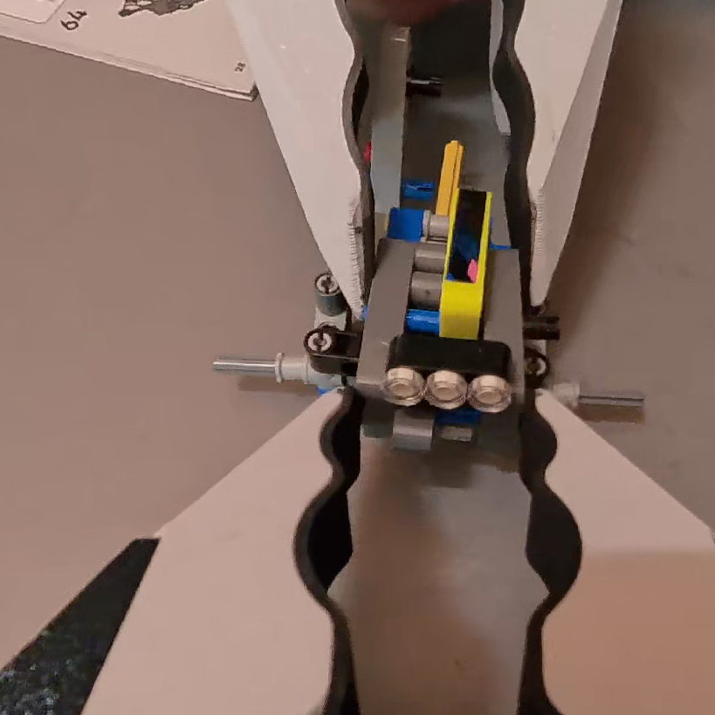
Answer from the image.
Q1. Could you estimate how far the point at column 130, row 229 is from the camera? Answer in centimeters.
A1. 22 centimeters

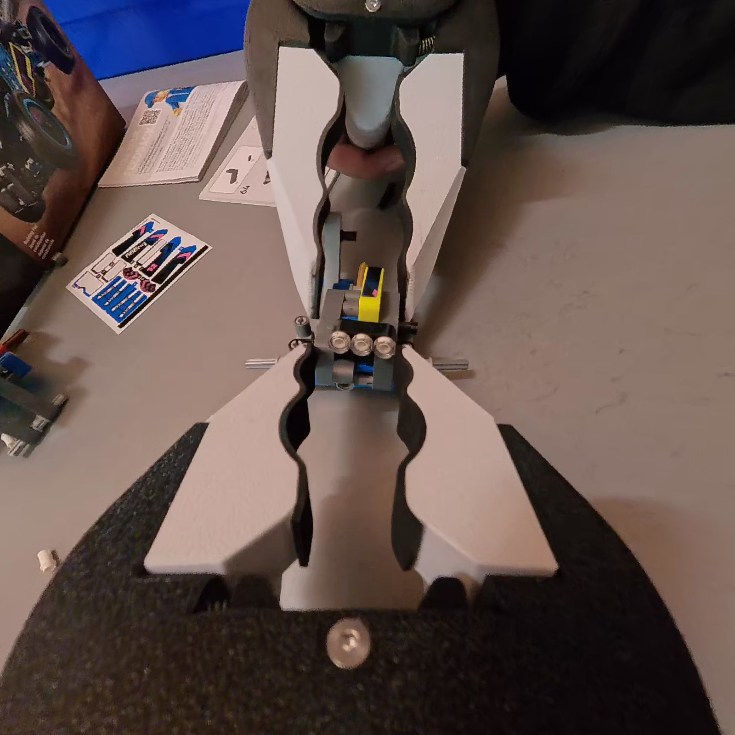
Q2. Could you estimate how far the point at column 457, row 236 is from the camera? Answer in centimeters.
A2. 22 centimeters

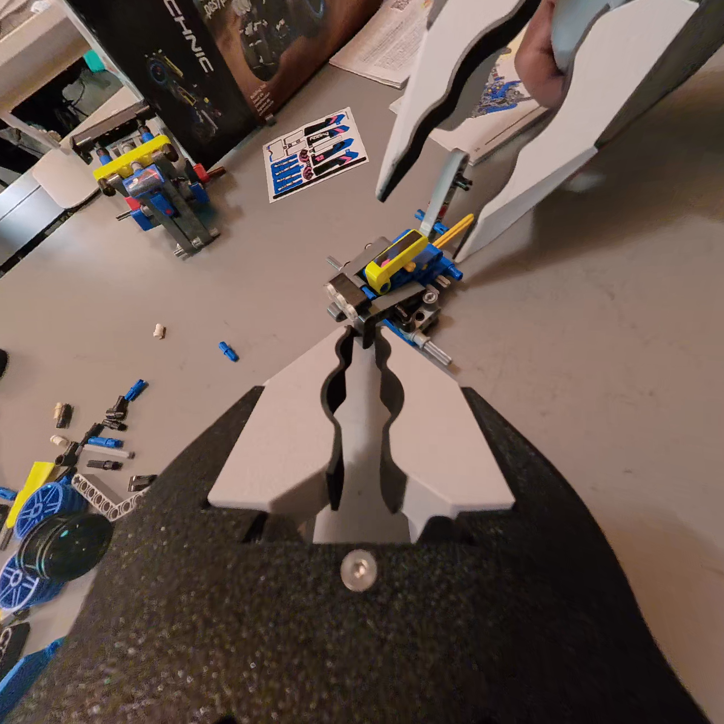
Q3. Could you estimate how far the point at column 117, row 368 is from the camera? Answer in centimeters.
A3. 22 centimeters

